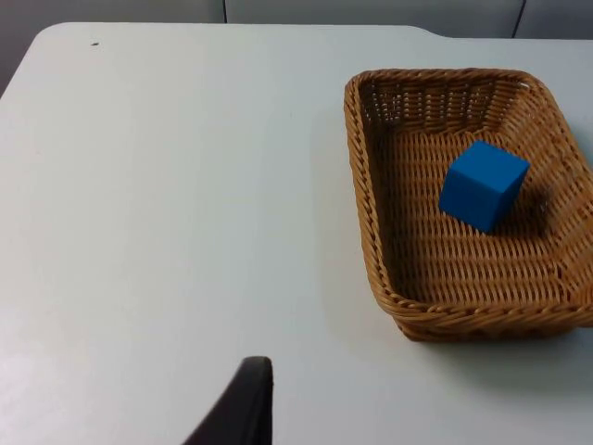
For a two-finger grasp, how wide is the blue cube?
about 0.065 m
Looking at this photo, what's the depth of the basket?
about 0.478 m
